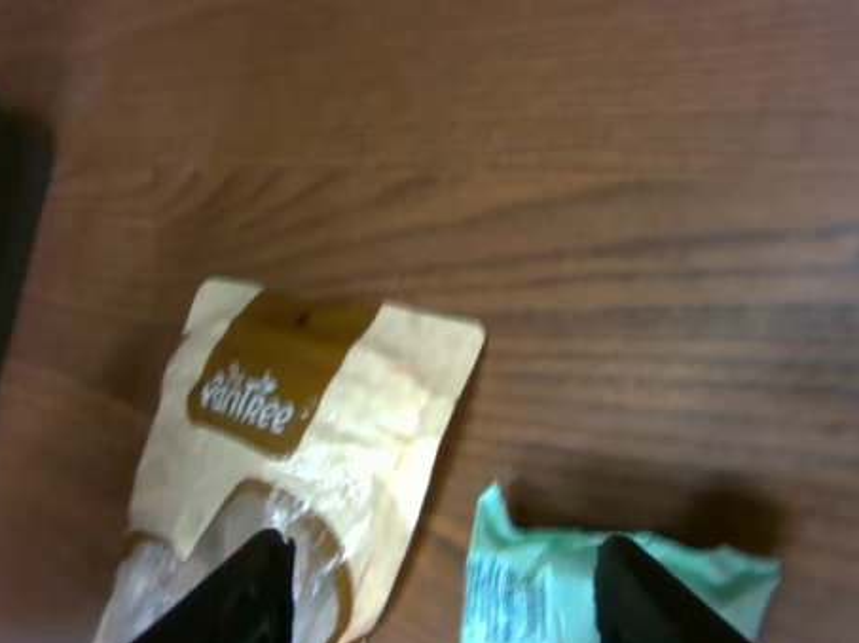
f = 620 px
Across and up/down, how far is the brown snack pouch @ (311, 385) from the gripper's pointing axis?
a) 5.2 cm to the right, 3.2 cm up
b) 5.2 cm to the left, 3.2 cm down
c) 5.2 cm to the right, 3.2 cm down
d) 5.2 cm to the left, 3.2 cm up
b

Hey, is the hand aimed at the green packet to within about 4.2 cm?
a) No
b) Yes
a

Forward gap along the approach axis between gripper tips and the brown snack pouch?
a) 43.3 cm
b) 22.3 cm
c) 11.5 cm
c

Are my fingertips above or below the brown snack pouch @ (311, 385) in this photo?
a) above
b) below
b

